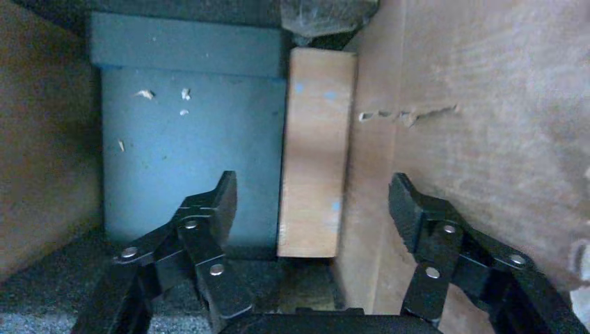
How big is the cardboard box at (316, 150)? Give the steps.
Real span ≈ 17.6 cm
Endpoints: (309, 257), (324, 49)
Span in the image = sqrt((324 - 309)^2 + (257 - 49)^2) = 209 px
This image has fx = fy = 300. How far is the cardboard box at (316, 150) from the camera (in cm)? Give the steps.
Distance = focal length * real span / span in the image = 300 * 17.6 / 209 = 25.3 cm
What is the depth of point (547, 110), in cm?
9.4
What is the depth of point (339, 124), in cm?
24.9
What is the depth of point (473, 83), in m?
0.123
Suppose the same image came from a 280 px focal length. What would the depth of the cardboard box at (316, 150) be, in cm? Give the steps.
Distance = focal length * real span / span in the image = 280 * 17.6 / 209 = 23.6 cm
